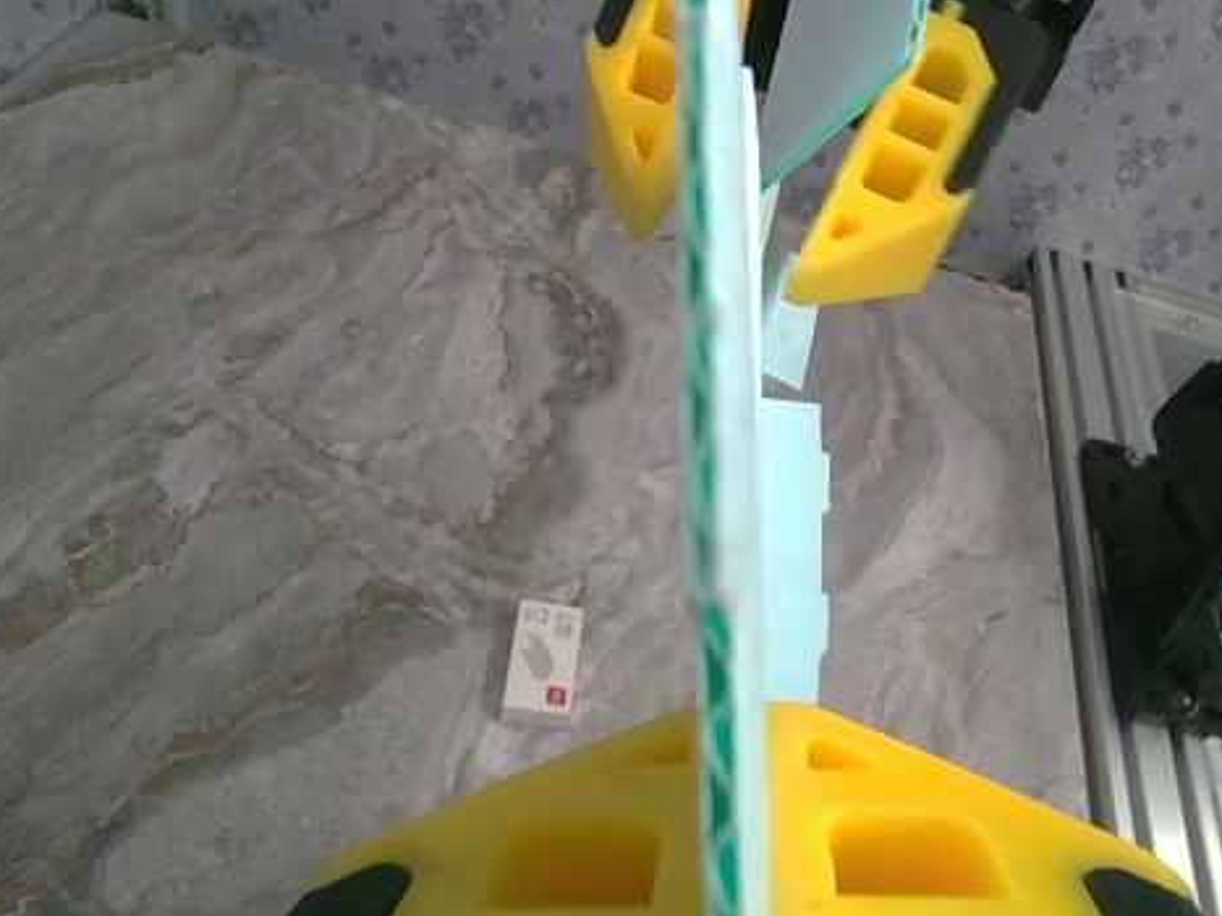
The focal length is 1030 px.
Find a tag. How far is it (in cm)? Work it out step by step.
Pixel: (540, 660)
Endpoints: (535, 721), (548, 602)
Span in the image = sqrt((548 - 535)^2 + (721 - 602)^2) = 120 px
Physical span ≈ 5.6 cm
Depth = focal length * physical span / span in the image = 1030 * 5.6 / 120 = 48.1 cm
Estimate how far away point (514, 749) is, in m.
0.449
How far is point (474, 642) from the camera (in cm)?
47.8
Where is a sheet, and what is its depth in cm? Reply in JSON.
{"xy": [723, 404], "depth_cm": 5.6}
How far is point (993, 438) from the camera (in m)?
0.670
